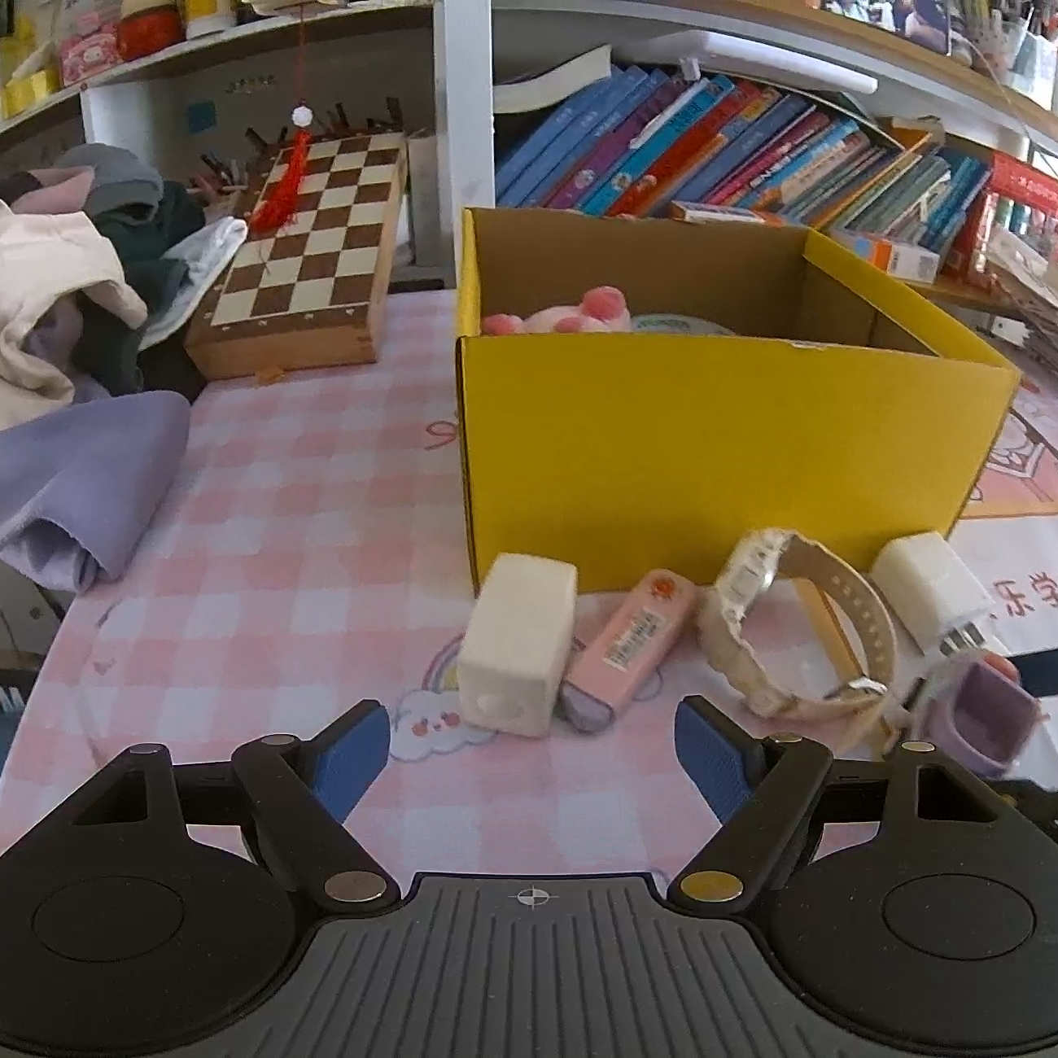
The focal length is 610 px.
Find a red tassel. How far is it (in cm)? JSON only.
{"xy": [278, 203], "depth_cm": 42.0}
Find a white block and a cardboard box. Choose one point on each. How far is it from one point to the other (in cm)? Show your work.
White block: at (513, 655), depth ~ 18.7 cm
Cardboard box: at (622, 456), depth ~ 20.8 cm
Offset in the image plane ~ 7.5 cm
Depth offset = 20.8 - 18.7 = 2.1 cm
Distance = sqrt(offset in the image plane**2 + depth offset**2) = sqrt(7.5**2 + 2.1**2) = 7.8 cm
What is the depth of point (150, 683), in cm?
21.9
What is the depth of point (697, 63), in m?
0.42
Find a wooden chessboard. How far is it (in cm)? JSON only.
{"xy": [300, 295], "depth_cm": 38.5}
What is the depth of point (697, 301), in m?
0.37
